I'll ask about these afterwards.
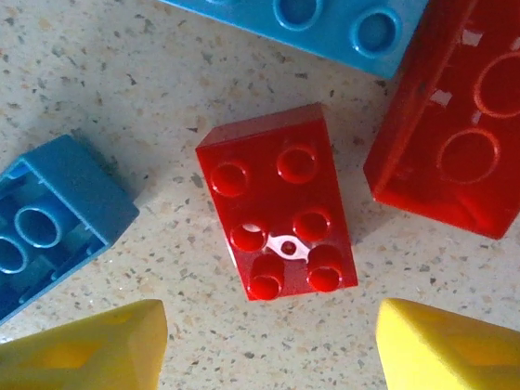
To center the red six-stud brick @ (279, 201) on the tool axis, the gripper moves 0.2 cm to the right and 2.9 cm up.
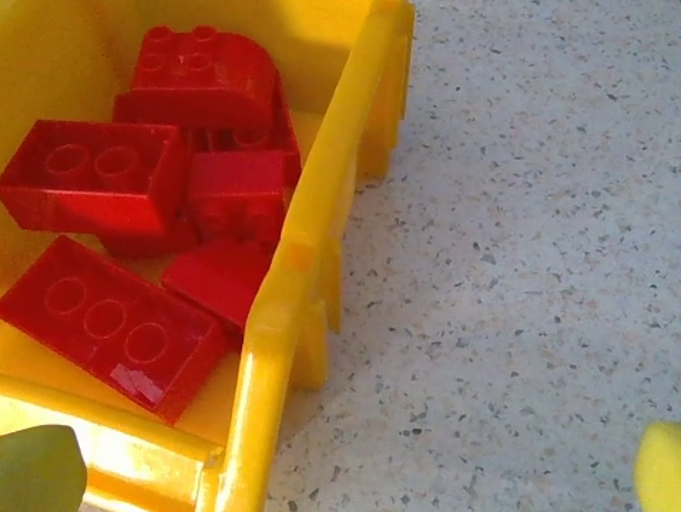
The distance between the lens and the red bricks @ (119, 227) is 17.0 cm.
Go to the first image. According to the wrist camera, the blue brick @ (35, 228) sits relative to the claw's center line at 1.6 cm up.
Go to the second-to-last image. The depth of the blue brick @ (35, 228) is 10.0 cm.
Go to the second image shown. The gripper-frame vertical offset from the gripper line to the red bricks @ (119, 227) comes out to 0.2 cm up.
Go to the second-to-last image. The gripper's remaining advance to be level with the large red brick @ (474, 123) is 0.5 cm.
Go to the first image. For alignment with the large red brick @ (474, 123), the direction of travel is right.
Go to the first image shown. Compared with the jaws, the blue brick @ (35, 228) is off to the left.
